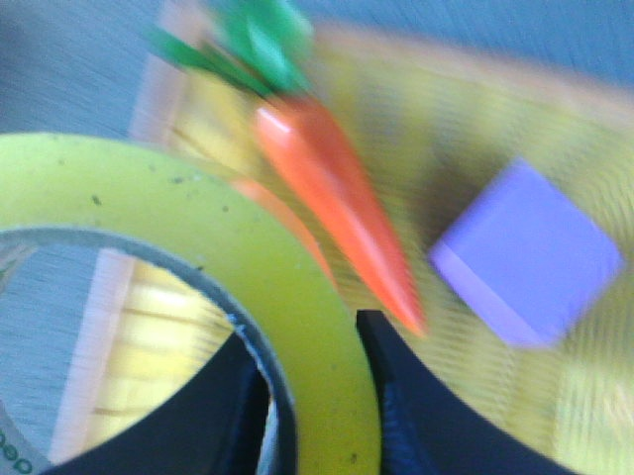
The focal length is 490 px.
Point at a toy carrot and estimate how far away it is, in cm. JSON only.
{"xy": [302, 141], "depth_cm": 25.5}
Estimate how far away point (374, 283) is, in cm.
27.9
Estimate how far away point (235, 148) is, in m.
0.28
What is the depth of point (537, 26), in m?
0.34
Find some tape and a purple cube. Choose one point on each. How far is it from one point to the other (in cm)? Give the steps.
Tape: at (71, 188), depth ≈ 6.9 cm
Purple cube: at (522, 256), depth ≈ 24.4 cm
Offset across the image ≈ 14.0 cm
Depth offset = 24.4 - 6.9 = 17.5 cm
Straight-line distance = sqrt(offset across the image^2 + depth offset^2) = sqrt(14.0^2 + 17.5^2) = 22.4 cm
